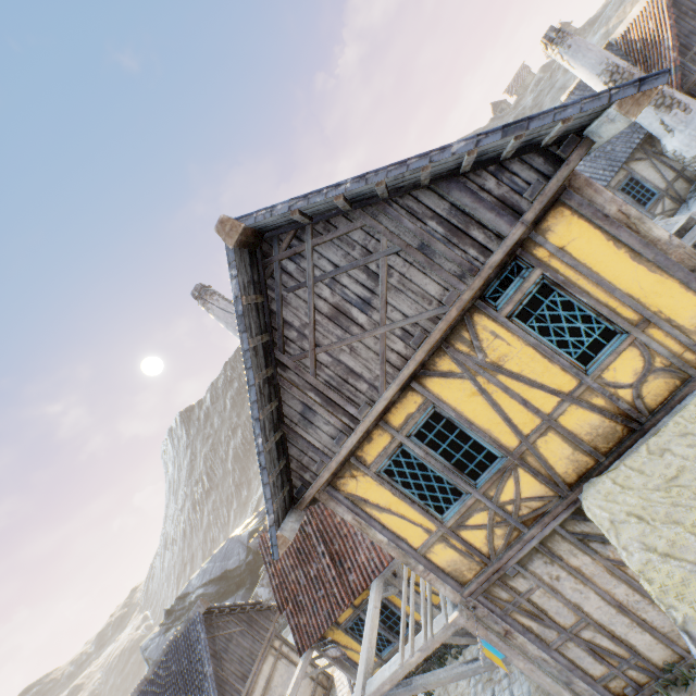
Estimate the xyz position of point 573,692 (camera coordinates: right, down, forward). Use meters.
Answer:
(3.64, 5.55, 5.61)

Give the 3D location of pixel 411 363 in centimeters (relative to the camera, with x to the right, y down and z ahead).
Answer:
(87, 22, 475)

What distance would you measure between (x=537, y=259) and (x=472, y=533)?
4.13m

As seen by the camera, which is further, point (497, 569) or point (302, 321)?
point (497, 569)

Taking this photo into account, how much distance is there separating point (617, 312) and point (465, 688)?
930 cm

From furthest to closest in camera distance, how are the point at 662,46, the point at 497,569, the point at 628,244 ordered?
the point at 662,46, the point at 497,569, the point at 628,244

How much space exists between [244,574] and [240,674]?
59.3ft

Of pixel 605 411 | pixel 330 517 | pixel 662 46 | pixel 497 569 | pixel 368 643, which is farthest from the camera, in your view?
pixel 662 46

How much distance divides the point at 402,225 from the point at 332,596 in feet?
33.3

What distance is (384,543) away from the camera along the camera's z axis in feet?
18.8

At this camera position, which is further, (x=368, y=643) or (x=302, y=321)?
(x=368, y=643)

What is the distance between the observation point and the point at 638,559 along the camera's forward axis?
3525 millimetres

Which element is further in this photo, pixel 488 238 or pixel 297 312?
pixel 297 312

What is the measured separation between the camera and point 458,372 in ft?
16.2

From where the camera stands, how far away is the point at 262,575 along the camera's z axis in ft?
84.4

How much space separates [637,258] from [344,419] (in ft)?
14.1

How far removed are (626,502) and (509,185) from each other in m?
3.95

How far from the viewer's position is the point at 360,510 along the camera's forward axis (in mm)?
5637

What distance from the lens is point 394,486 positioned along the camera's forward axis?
5.48 metres

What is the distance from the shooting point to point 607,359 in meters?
4.52

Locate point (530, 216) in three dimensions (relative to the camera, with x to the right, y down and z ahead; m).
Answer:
(2.17, -1.56, 4.14)

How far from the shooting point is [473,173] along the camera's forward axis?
4.21 meters

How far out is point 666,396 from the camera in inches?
177
